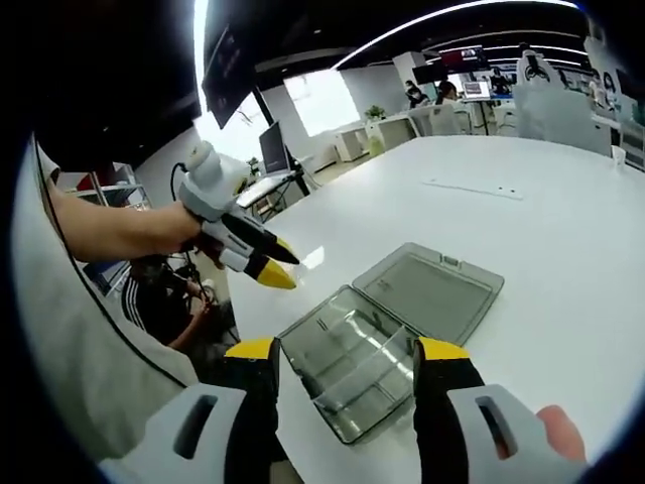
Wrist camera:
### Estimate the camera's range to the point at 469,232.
about 32.0 centimetres

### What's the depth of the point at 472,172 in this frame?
about 49.4 centimetres

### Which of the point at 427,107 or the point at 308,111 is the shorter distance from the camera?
the point at 427,107

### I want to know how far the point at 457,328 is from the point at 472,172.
about 49.3 centimetres

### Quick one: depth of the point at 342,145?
about 425.8 centimetres

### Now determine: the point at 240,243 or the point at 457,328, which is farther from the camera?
the point at 240,243

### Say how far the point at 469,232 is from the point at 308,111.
about 470.6 centimetres

